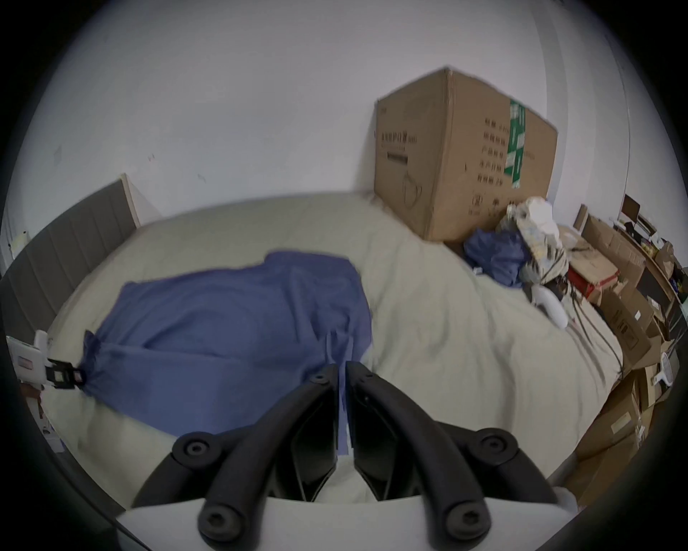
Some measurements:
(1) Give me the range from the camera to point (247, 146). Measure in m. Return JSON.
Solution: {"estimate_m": 0.80}
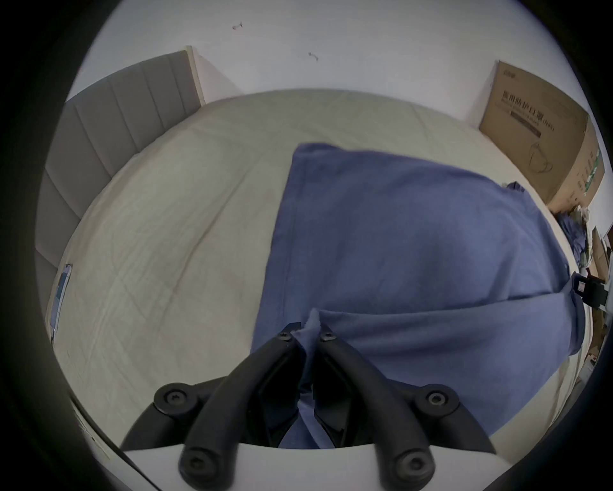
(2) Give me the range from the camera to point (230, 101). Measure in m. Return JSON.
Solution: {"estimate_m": 0.58}
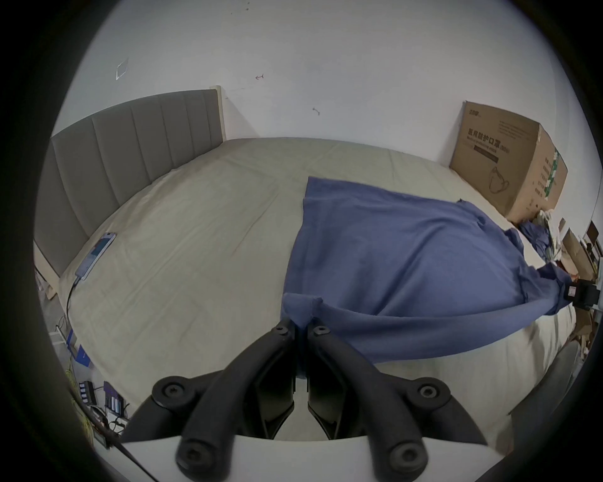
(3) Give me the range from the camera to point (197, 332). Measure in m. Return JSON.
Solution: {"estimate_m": 0.16}
